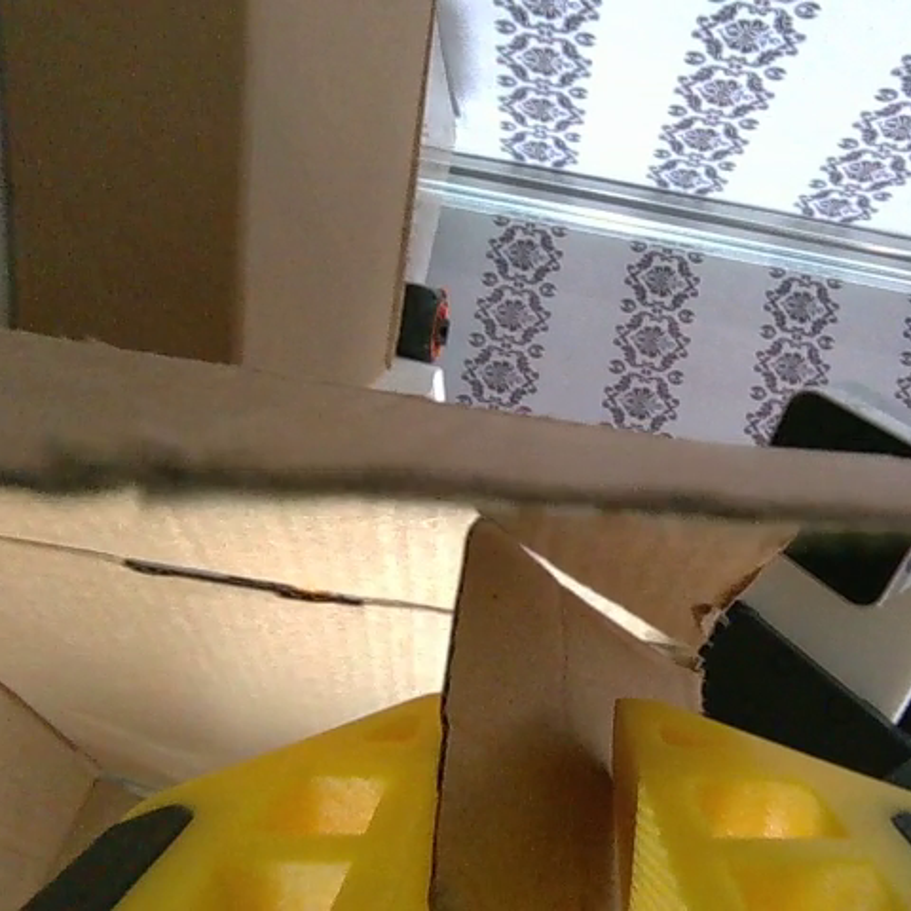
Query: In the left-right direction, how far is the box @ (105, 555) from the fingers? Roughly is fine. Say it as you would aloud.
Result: sixty-seven millimetres left
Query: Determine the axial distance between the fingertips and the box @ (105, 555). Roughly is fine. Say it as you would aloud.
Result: twenty-six millimetres
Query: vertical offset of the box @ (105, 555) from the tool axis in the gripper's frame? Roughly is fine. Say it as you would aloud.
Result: nine millimetres up
